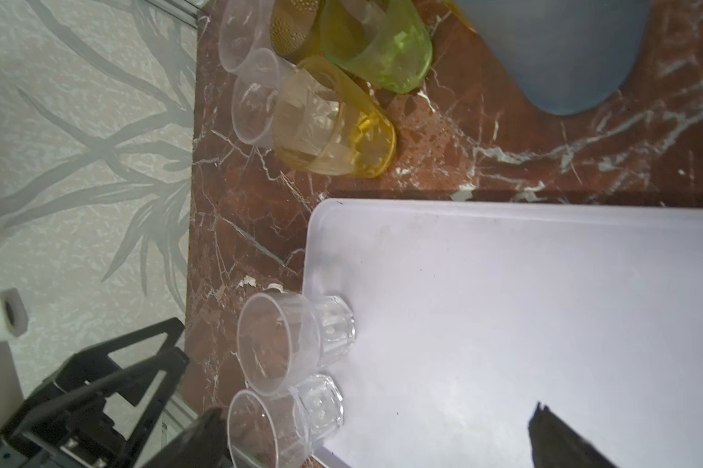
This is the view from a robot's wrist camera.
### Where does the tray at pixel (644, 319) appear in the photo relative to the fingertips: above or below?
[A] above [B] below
[A]

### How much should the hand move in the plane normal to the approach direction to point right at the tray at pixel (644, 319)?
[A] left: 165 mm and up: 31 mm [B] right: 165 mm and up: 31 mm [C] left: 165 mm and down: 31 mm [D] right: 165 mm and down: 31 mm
[D]

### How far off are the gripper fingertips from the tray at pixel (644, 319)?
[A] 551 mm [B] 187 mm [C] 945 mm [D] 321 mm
[B]

